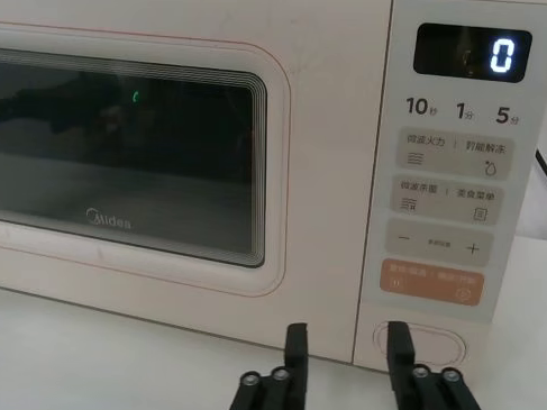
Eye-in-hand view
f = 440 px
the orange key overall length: 59 mm
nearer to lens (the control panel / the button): the control panel
